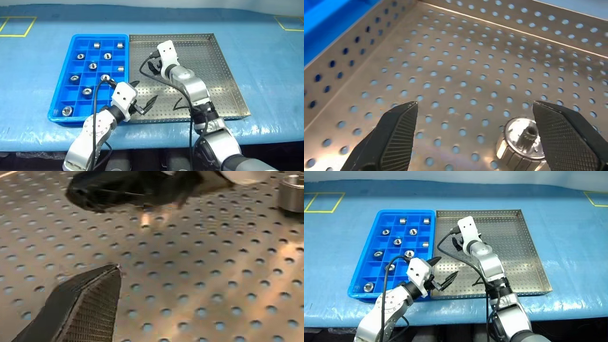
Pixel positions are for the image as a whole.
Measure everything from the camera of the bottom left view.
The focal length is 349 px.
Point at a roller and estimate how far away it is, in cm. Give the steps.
Pixel: (299, 194)
Opposite edges: (298, 213), (301, 172)
Apparent size = √((301 - 298)² + (213 - 172)²) = 41 px
Physical size ≈ 3.6 cm
Depth = focal length × physical size / apparent size = 349 × 3.6 / 41 = 30.6 cm
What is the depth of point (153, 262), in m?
0.258
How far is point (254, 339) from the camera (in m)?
0.206
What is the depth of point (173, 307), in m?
0.226
